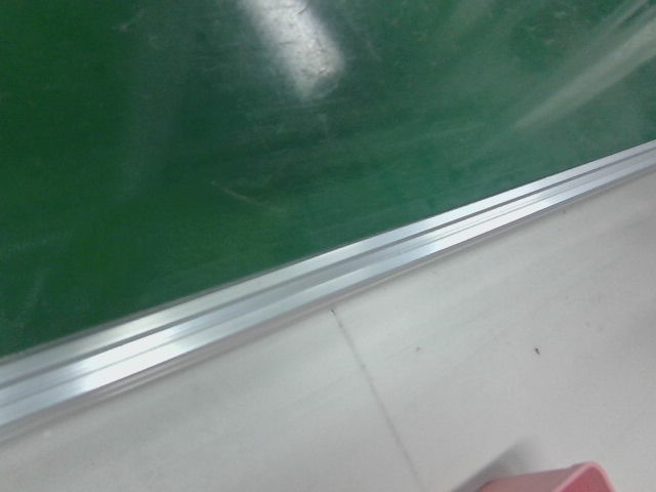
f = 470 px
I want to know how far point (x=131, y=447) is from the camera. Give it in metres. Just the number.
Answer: 0.363
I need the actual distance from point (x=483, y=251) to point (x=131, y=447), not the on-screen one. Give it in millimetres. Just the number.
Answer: 464
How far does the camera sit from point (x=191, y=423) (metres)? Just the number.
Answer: 0.388
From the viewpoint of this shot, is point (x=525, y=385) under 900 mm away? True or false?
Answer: true
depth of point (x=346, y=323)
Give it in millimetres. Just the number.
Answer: 491
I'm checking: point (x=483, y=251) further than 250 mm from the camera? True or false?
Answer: true
